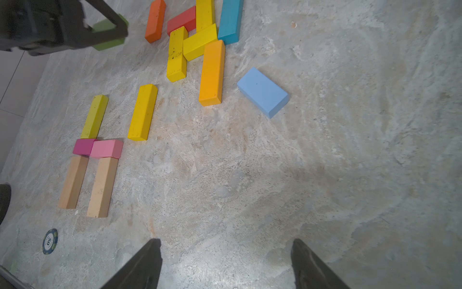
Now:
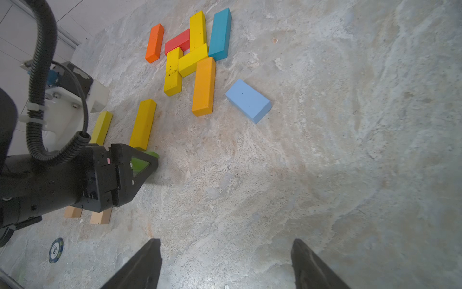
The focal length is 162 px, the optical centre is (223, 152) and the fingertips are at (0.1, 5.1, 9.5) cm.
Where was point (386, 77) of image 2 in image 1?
[420, 74]
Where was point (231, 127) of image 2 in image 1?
[242, 120]
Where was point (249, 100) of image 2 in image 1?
[264, 91]
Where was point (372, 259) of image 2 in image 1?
[394, 270]
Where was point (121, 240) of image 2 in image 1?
[121, 235]
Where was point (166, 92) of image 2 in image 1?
[169, 77]
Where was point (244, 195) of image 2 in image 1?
[256, 196]
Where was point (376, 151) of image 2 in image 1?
[405, 156]
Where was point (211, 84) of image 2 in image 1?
[220, 70]
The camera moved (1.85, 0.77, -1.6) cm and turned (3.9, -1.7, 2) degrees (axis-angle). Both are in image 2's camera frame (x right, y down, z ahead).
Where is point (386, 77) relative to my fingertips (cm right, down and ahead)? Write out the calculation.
Same point in image 1: (420, 74)
Lens distortion: small
Corrected for the turn = (420, 74) rotated by (-3.9, 1.7, -2) degrees = (423, 78)
Parallax in x = 423 - 386 = 37 px
Pixels from centre = 423 - 223 = 200 px
Depth = (focal length * move right - pixels from centre * move ahead) / parallax = (162 * 1.85 - 200 * (-1.6)) / 37 = (299.7 - (-320)) / 37 = 619.7 / 37 = 16.7 cm
Right of the camera: about 16.8 cm
Down from the camera: about -7.3 cm
From the fingertips = (right, down, depth) - fingertips = (16.8, -7.3, 16.7) - (0.1, 5.1, 9.5) = (16.7, -12.4, 7.2) cm
Between the fingers? no
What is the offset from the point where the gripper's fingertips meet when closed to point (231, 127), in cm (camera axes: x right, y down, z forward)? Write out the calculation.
Same point in image 1: (242, 120)
Lens distortion: small
Corrected for the turn = (242, 120) rotated by (-3.9, 1.7, -2) degrees = (246, 131)
Parallax in x = 246 - 231 = 15 px
Pixels from centre = 246 - 223 = 23 px
Depth = (focal length * move right - pixels from centre * move ahead) / parallax = (162 * 1.85 - 23 * (-1.6)) / 15 = (299.7 - (-36.8)) / 15 = 336.5 / 15 = 22.4 cm
Right of the camera: about 1.1 cm
Down from the camera: about -3.3 cm
From the fingertips = (right, down, depth) - fingertips = (1.1, -3.3, 22.4) - (0.1, 5.1, 9.5) = (1.0, -8.4, 12.9) cm
Between the fingers? no
